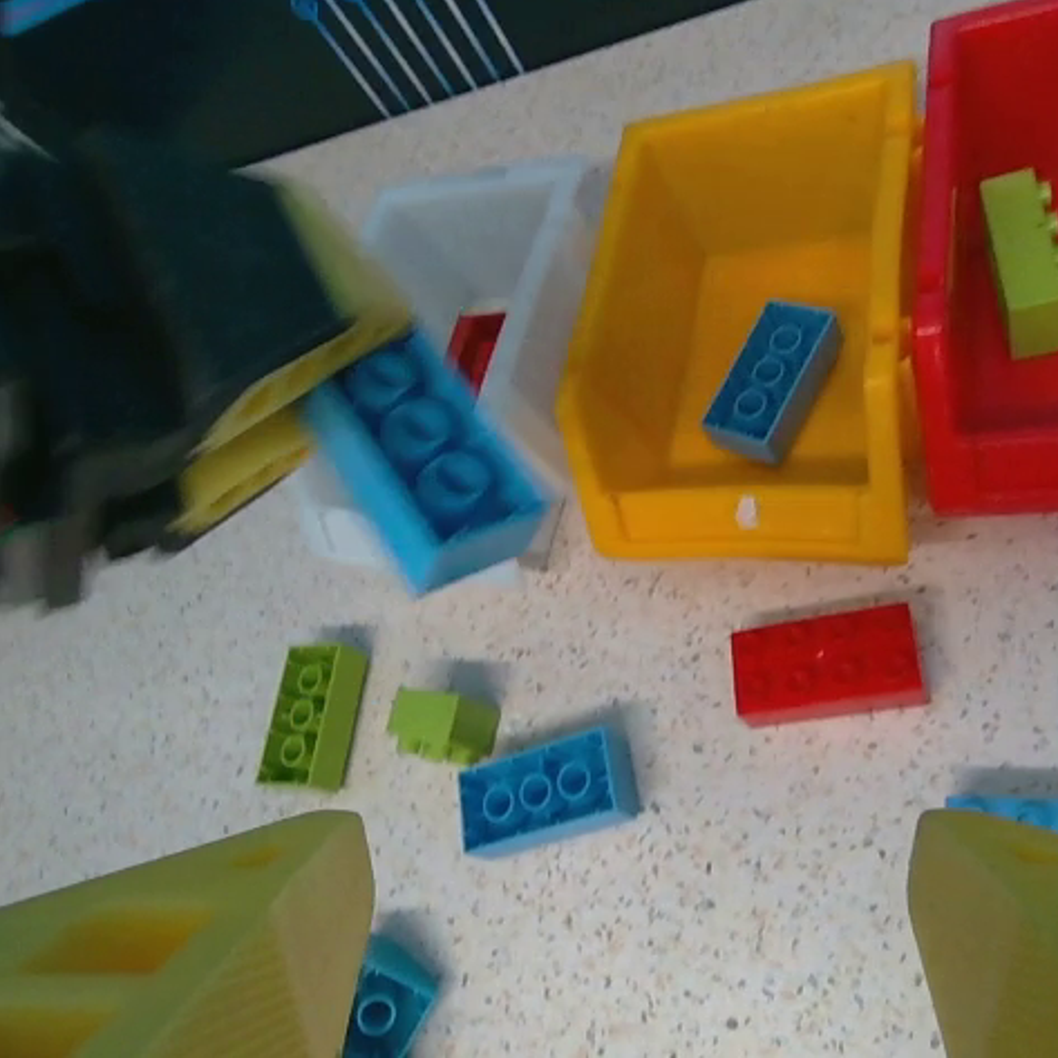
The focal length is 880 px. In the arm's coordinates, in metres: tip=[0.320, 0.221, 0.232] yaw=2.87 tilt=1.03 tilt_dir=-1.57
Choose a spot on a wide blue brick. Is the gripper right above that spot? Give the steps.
Wide blue brick: pixel (455, 504)
Going straight down, the gripper lands at: (929, 960)
Offset right in the picture ≈ -0.060 m
Offset up in the picture ≈ 0.081 m
Picture right, in the arm's axes = (cos(yaw), sin(yaw)) = (cos(2.87), sin(2.87)) = (-0.963, 0.268)
Picture up, in the arm's axes = (-sin(yaw), cos(yaw)) = (-0.268, -0.963)
Move = offset right · picture right + offset up · picture up = -0.060 · (-0.963, 0.268) + 0.081 · (-0.268, -0.963) = (0.036, -0.094) m
New position = tip + move = (0.320, 0.221) + (0.036, -0.094) = (0.356, 0.127) m
Distance to move = √(0.036² + (-0.094)²) = 0.101 m
Lined up (within 0.02 m)? 0.101 ≥ 0.02, so no
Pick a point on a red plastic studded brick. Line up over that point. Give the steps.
Red plastic studded brick: pixel (837, 665)
Going straight down, the gripper lands at: (929, 960)
Offset right in the picture ≈ -0.013 m
Offset up in the picture ≈ 0.091 m
Picture right, in the arm's axes = (cos(yaw), sin(yaw)) = (cos(2.87), sin(2.87)) = (-0.963, 0.268)
Picture up, in the arm's axes = (-sin(yaw), cos(yaw)) = (-0.268, -0.963)
Move = offset right · picture right + offset up · picture up = -0.013 · (-0.963, 0.268) + 0.091 · (-0.268, -0.963) = (-0.012, -0.091) m
New position = tip + move = (0.320, 0.221) + (-0.012, -0.091) = (0.308, 0.130) m
Distance to move = √((-0.012)² + (-0.091)²) = 0.092 m
Lined up to begin with (within 0.02 m)? 0.092 ≥ 0.02, so no
